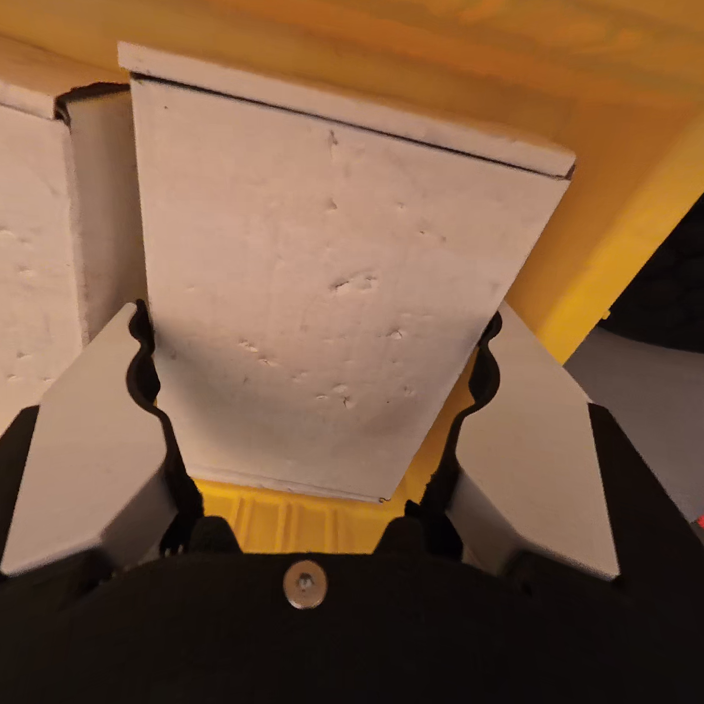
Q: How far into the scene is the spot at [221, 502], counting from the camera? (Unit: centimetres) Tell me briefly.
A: Roughly 18.3 centimeters from the viewpoint.
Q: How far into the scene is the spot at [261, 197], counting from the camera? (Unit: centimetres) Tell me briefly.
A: Roughly 9.2 centimeters from the viewpoint.
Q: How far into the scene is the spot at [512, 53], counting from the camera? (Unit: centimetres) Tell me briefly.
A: Roughly 8.5 centimeters from the viewpoint.
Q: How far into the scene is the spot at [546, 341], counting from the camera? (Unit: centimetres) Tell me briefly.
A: Roughly 13.5 centimeters from the viewpoint.
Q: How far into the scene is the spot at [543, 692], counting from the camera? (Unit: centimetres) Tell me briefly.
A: Roughly 4.7 centimeters from the viewpoint.
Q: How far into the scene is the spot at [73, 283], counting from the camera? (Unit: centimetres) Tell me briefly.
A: Roughly 10.5 centimeters from the viewpoint.
